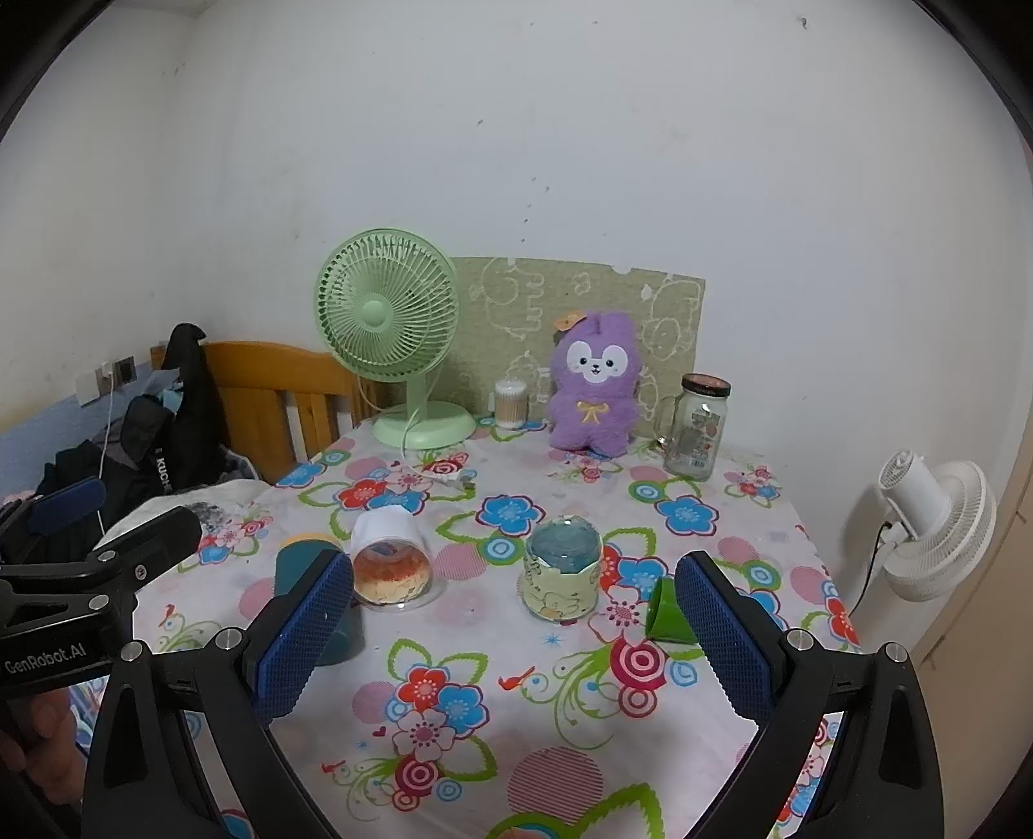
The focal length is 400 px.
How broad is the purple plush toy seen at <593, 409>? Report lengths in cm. ~12.5 cm.
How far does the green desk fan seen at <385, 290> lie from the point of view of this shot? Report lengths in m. ~0.474 m.
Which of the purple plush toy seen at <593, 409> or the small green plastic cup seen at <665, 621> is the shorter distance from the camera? The small green plastic cup.
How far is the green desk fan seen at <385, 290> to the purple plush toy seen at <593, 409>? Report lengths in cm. ~33.8 cm.
